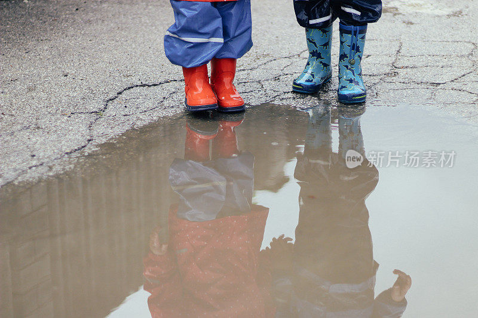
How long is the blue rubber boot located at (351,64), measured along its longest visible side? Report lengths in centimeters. 19.6
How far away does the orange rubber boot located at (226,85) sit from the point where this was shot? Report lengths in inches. 71.6
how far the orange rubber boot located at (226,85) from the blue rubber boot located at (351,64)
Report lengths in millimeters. 334
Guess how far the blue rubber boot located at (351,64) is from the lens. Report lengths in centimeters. 189.5
